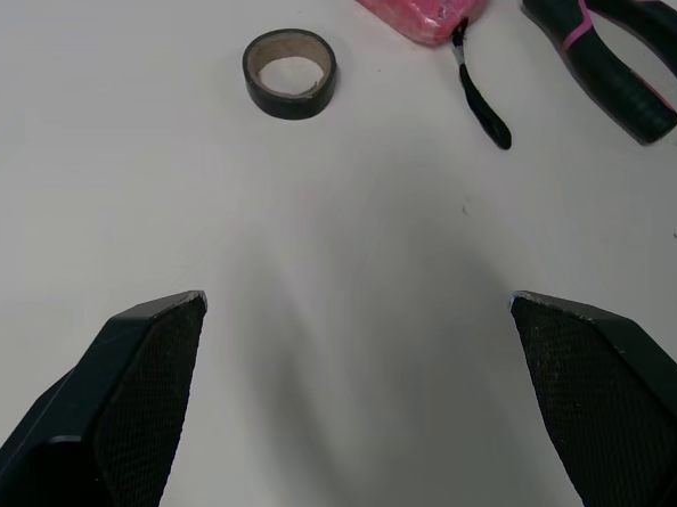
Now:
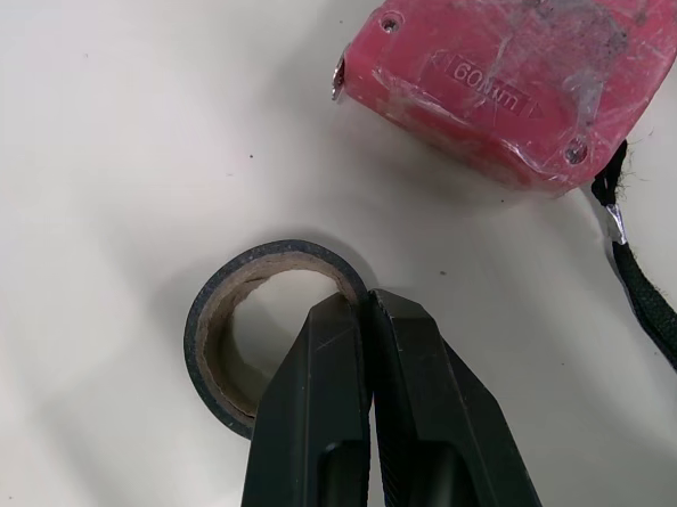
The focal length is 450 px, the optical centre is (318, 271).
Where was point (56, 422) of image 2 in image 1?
[164, 106]
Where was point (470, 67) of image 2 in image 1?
out of view
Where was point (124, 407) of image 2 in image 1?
[202, 103]
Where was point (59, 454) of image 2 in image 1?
[162, 119]
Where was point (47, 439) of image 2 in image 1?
[157, 112]
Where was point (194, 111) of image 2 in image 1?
out of view
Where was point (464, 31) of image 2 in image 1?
out of view
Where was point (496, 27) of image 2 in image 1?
out of view
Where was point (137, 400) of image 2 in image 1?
[209, 100]
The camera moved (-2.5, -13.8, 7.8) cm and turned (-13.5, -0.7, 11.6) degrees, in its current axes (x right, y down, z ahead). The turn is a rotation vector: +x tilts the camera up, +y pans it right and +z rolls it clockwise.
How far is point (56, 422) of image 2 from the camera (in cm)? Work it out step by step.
In image 1: (164, 106)
Lens distortion: small
Corrected for the turn = (164, 106) rotated by (13.5, 0.7, -11.6) degrees = (108, 14)
Disparity in y = 14 − 422 = -408 px
Pixels from centre = 14 − 271 = -257 px
Depth = (focal length × move down − pixels from centre × move ahead) ÷ disparity = (450 × (-13.8) − (-257) × 7.8) ÷ (-408) = (-6210 − (-2004.6)) ÷ (-408) = -4205.4 ÷ (-408) = 10.3 cm
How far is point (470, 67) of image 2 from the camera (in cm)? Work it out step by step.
In image 1: out of view, so can't triangulate
Depth by eye ≈ 8.8 cm
